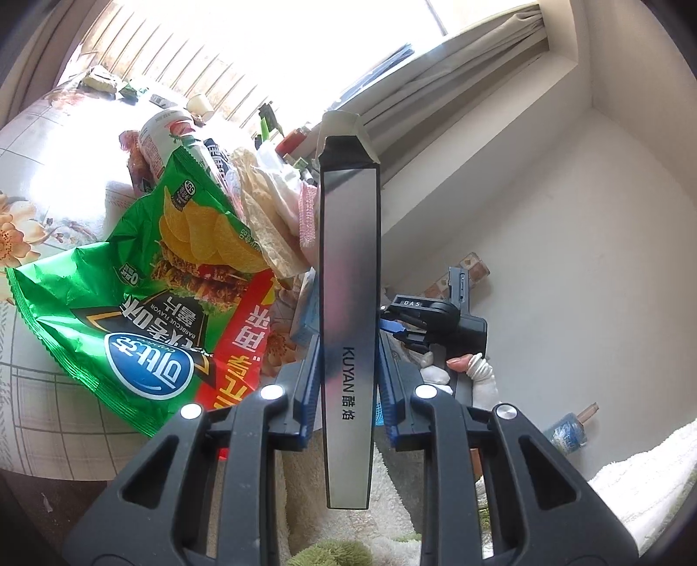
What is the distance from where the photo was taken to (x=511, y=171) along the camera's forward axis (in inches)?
61.87

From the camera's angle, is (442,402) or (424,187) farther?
(424,187)

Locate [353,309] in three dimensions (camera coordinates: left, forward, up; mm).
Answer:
(-1, 105, -12)

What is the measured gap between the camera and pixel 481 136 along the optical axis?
1289 mm

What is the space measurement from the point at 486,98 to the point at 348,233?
189.3cm

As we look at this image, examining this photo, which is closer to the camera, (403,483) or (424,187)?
(403,483)

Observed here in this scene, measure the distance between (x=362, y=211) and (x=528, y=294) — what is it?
1840 mm

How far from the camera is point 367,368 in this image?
0.109 m

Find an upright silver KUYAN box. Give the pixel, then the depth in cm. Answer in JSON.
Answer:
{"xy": [348, 304], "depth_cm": 10.5}

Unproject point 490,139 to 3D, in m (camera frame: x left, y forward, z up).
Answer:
(-0.805, 1.253, 0.807)

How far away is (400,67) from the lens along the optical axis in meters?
1.090

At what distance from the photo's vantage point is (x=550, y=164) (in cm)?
152.6

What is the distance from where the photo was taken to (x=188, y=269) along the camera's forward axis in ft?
0.661

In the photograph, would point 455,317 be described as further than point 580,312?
No

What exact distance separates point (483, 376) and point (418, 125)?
5.162 ft

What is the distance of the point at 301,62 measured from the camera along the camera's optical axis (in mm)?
1664

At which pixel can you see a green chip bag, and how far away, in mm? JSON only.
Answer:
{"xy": [143, 296], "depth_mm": 167}

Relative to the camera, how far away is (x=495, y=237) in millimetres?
1722

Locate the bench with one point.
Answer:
[48, 392]

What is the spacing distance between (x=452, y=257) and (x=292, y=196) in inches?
70.09
